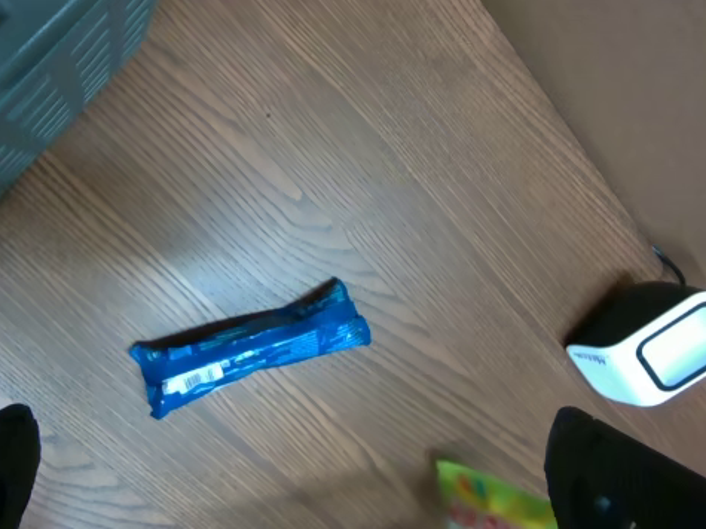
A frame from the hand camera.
the blue bar axial distance ahead of gripper (cm): 24.8
lateral gap from the fingertips to the blue bar (cm): 2.9 to the left
